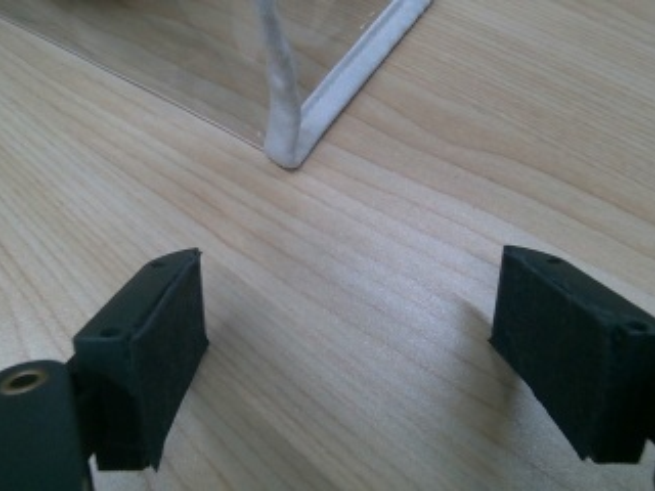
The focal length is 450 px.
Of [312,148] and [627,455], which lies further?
[312,148]

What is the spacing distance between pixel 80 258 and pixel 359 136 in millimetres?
88

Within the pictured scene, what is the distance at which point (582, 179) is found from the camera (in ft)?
0.44

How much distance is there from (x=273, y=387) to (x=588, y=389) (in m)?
0.06

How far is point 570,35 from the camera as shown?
0.17 meters

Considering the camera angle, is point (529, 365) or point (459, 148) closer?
point (529, 365)

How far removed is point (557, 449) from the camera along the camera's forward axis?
9.6cm

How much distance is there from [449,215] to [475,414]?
5.3 cm

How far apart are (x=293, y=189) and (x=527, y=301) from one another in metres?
0.07

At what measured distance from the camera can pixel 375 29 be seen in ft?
0.52

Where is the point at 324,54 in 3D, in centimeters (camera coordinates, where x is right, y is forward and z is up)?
(-0.1, 15.8, 6.8)

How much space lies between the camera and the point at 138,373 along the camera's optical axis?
0.198 feet

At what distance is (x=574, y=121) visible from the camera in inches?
5.69

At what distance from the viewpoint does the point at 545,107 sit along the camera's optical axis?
0.15m

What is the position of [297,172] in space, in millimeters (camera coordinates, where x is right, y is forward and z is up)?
(-9, 132, 22)

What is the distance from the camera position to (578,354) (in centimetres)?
6.9

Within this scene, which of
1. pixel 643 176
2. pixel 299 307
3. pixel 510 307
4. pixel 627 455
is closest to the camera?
pixel 627 455

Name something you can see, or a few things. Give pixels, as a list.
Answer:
- clear bag (291, 123)
